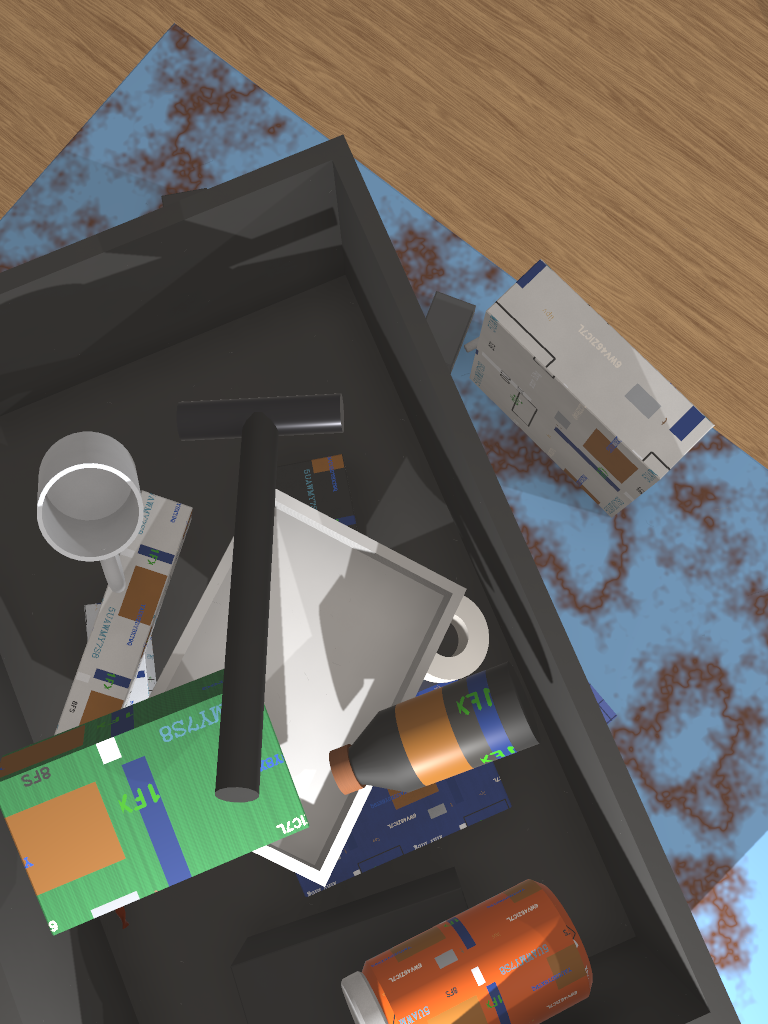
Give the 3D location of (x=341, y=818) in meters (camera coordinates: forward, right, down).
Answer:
(0.799, -0.028, 0.205)

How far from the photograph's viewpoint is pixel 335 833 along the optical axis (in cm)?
79.3

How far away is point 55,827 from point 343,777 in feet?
0.592

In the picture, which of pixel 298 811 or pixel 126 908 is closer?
pixel 298 811

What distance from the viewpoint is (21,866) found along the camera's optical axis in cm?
80.0

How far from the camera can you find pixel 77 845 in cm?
69.7

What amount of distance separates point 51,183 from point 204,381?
0.717ft

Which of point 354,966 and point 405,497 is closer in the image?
point 354,966

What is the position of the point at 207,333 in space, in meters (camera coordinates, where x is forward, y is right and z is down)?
(0.984, -0.146, -0.147)

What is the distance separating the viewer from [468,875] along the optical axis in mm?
919

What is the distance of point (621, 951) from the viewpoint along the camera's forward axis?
888mm

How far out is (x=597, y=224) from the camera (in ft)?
5.843

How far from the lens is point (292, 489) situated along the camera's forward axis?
935 millimetres

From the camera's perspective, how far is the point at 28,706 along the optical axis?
0.940 meters

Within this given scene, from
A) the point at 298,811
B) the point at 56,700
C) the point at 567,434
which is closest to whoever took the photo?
the point at 298,811

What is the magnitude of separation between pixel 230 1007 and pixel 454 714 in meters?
0.339

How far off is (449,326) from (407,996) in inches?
19.87

